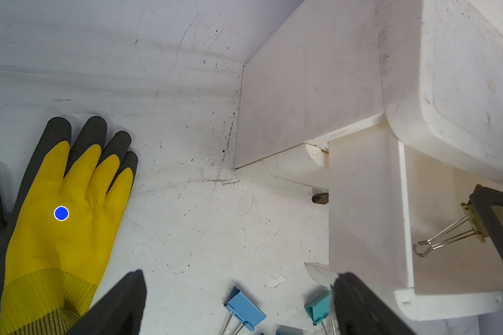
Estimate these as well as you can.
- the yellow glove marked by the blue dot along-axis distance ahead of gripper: 0.119 m
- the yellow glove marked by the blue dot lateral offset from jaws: 0.176 m to the left
